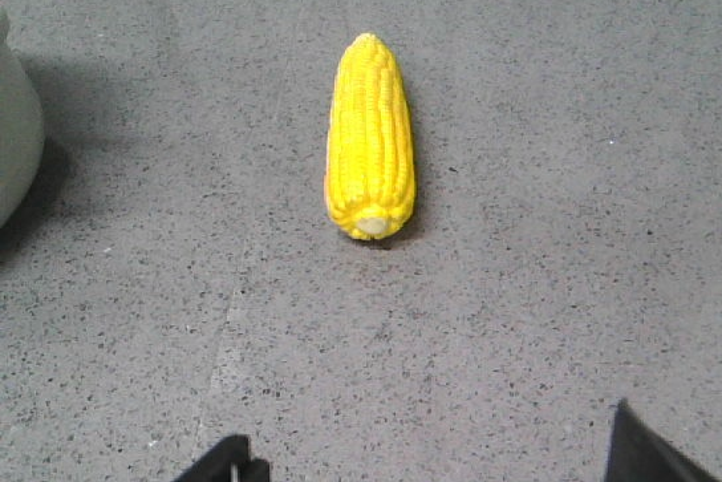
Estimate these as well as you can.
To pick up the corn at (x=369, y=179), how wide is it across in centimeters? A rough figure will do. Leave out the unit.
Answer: 5
